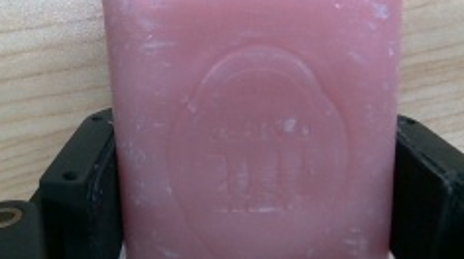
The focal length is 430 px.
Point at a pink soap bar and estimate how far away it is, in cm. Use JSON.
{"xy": [252, 24], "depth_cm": 6.3}
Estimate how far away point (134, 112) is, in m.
0.066
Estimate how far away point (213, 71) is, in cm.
6.4
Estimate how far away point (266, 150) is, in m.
0.067
